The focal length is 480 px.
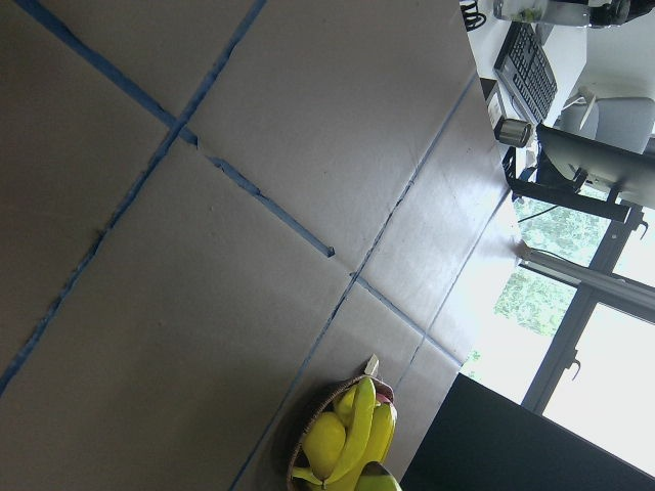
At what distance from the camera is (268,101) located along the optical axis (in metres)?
0.473

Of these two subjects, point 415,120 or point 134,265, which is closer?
point 134,265

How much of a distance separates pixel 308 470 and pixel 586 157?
0.871 metres

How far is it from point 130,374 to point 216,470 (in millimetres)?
243

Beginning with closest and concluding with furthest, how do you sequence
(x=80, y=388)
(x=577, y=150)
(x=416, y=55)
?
(x=80, y=388)
(x=416, y=55)
(x=577, y=150)

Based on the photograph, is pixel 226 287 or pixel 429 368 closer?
pixel 226 287

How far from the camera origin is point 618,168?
1.016 meters

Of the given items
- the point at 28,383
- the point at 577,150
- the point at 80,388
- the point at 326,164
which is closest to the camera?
the point at 28,383

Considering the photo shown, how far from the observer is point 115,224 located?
39.4 centimetres

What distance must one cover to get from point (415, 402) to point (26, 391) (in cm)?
94.9

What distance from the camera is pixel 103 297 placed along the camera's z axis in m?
0.411

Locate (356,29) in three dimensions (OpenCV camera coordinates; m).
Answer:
(0.032, -0.245, 0.532)

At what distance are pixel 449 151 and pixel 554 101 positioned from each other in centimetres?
86.5

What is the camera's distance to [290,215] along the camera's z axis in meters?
0.559

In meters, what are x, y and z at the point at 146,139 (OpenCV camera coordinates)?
(-0.148, -0.089, 0.388)

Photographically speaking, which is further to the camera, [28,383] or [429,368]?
[429,368]

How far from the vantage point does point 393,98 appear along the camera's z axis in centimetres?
63.3

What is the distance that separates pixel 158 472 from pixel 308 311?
0.871 ft

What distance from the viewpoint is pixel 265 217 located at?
1.732 ft

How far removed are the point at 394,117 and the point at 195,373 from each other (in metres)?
0.417

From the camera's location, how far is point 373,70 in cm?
58.0

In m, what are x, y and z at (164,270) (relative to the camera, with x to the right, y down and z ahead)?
(-0.154, 0.021, 0.449)

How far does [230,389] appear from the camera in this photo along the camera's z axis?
1.945 ft
